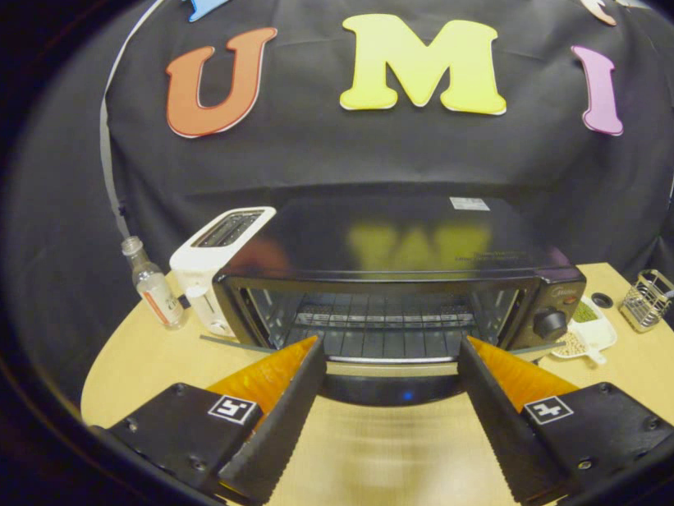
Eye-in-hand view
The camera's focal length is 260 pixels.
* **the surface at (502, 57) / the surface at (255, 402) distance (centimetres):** 71.9
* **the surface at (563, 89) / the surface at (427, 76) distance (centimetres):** 34.3
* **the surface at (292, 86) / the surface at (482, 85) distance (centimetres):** 40.8
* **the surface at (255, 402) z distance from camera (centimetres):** 8.5
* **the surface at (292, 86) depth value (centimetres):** 45.4
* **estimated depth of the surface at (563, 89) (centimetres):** 31.1
